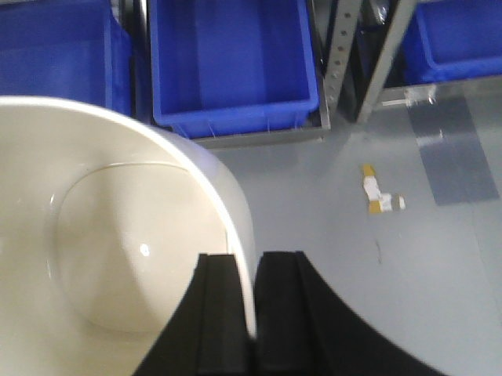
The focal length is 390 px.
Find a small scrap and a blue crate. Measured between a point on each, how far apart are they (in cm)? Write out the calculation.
Small scrap: pixel (382, 203), depth: about 103.9 cm
Blue crate: pixel (234, 70), depth: about 111.0 cm
Offset in the image plane: about 54.5 cm
Depth offset = 111.0 - 103.9 = 7.1 cm
Distance = sqrt(offset in the image plane^2 + depth offset^2) = sqrt(54.5^2 + 7.1^2) = 55.0 cm
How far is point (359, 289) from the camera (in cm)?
100.0
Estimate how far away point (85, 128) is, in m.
0.151
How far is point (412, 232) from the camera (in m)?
1.014
